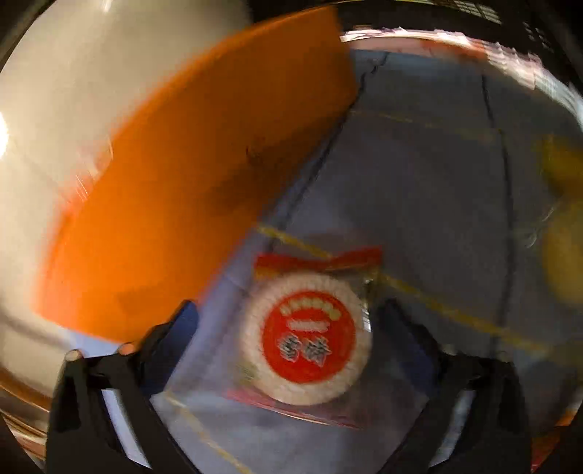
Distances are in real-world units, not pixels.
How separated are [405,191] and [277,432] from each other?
0.164m

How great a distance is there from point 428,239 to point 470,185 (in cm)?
5.2

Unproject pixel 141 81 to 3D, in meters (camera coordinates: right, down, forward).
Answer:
(-0.226, -0.246, 0.222)

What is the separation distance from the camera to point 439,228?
107mm

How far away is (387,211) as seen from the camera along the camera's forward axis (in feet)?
0.406

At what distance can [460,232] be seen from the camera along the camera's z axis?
10.0cm

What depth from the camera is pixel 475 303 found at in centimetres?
8.4

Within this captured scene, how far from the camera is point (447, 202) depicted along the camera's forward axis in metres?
0.109

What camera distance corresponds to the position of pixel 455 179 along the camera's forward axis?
112 millimetres

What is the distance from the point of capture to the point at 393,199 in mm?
125

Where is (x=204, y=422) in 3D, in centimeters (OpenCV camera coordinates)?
(-5.6, 12.2, 10.6)

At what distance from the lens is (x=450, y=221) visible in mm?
105

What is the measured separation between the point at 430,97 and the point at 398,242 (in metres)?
0.157

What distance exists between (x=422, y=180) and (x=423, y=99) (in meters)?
0.105

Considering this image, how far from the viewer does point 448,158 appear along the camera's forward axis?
0.120 meters

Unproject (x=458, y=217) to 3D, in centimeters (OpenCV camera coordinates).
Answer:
(10.1, -1.4, 10.3)

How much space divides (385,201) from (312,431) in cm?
14.0
